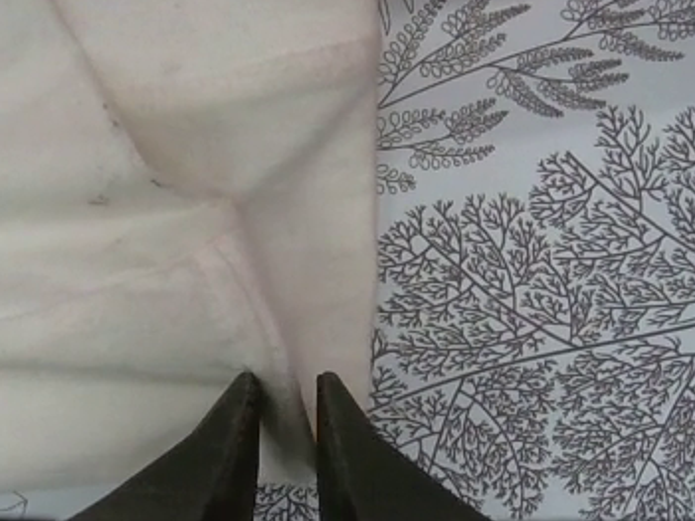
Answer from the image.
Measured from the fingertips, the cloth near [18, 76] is 3.2 inches away.
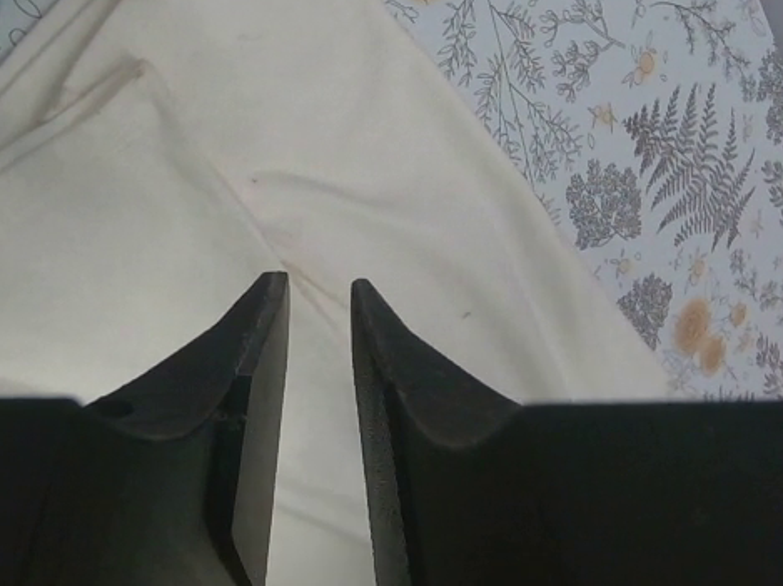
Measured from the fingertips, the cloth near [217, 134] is 4.9 inches away.
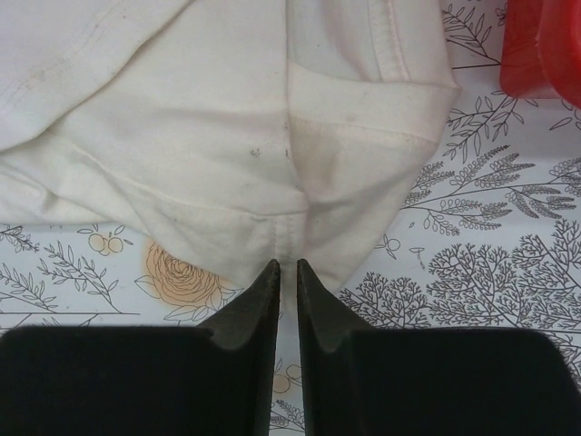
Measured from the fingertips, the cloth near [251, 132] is 2.3 inches away.
